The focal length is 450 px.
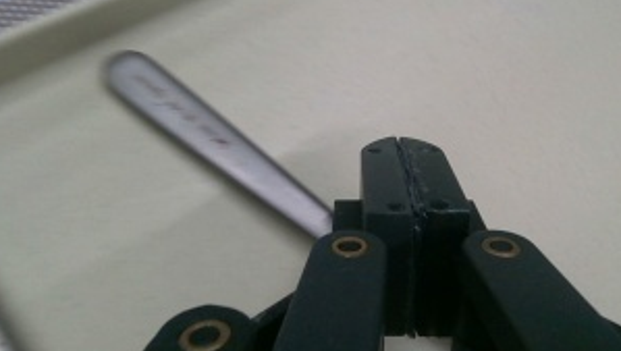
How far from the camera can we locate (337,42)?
0.138m

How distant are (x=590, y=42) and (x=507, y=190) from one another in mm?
80

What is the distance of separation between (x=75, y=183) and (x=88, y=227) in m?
0.011

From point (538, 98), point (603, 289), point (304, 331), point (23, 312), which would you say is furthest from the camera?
point (538, 98)

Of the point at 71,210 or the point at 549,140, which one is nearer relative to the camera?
the point at 71,210

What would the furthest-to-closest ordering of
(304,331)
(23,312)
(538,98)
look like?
(538,98) > (23,312) > (304,331)

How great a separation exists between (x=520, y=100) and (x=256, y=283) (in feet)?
0.338

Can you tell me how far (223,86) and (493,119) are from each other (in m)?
0.083

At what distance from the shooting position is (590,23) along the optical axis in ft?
0.544

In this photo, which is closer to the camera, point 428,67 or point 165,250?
point 165,250

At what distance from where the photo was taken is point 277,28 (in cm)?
13.5

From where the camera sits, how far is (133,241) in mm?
106

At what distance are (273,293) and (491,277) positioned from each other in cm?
5.7

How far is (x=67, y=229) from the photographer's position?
104 mm

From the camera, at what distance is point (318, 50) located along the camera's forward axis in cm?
13.5

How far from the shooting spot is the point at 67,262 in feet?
0.334

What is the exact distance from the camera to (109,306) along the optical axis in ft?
0.328

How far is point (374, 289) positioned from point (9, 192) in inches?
3.43

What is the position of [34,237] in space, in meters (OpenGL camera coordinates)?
(-0.059, -0.013, -0.103)

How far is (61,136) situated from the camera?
0.366 feet

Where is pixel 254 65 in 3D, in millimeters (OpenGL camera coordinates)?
(-15, 31, -129)

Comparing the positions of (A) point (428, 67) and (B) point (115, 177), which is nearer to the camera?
(B) point (115, 177)

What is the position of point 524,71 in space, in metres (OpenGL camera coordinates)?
(0.074, 0.036, -0.149)
